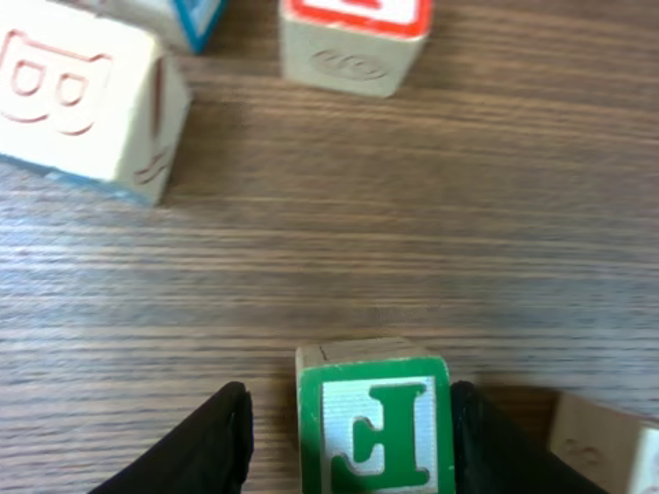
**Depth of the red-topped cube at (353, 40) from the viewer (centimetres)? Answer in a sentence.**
The red-topped cube at (353, 40) sits 9.7 cm from the camera.

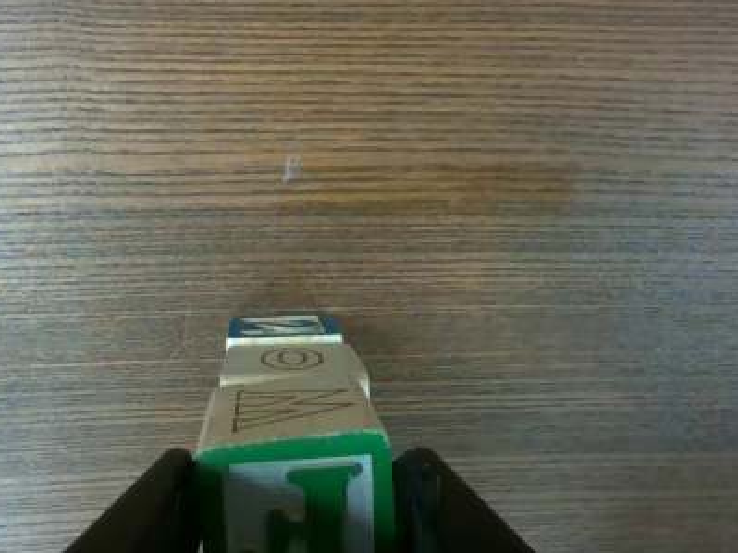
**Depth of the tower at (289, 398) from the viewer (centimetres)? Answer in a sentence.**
The tower at (289, 398) sits 10.9 cm from the camera.

